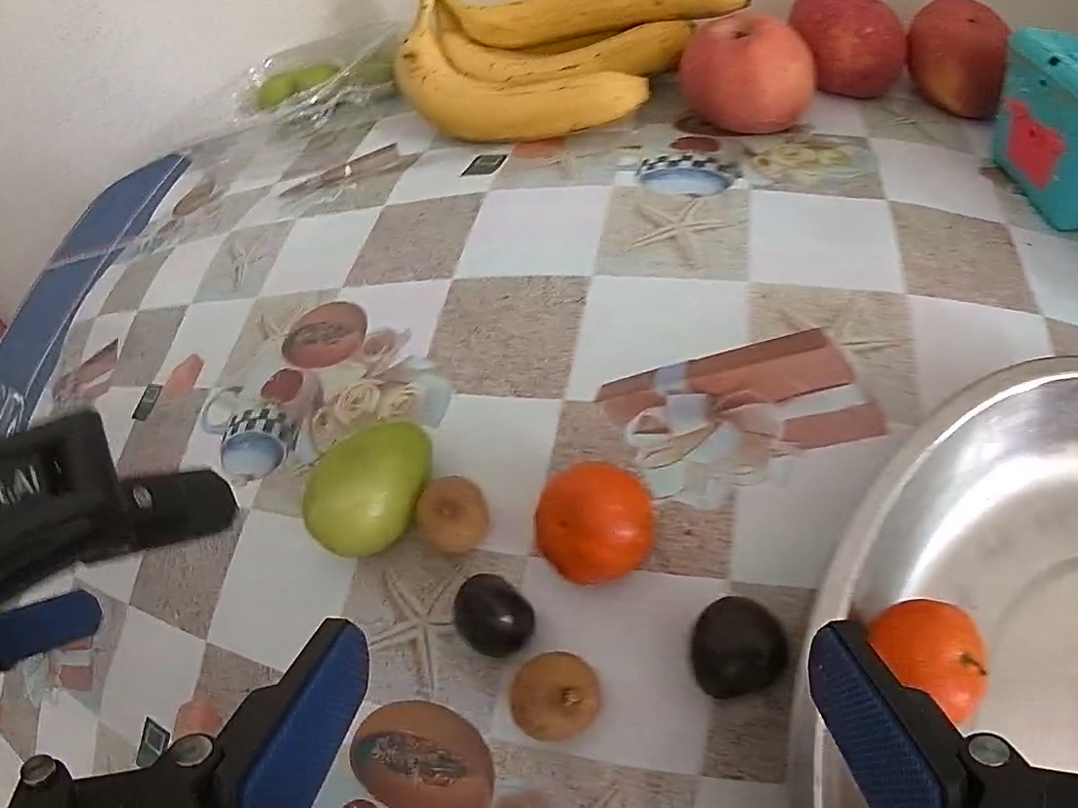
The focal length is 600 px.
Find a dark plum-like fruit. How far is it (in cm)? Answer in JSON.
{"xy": [496, 621], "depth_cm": 17.2}
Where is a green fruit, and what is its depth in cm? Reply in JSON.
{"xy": [361, 489], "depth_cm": 18.7}
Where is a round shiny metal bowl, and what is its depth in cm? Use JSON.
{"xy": [1023, 493], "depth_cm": 16.7}
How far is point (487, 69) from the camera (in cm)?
31.3
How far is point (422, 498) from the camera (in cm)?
19.4
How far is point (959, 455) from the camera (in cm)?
15.9
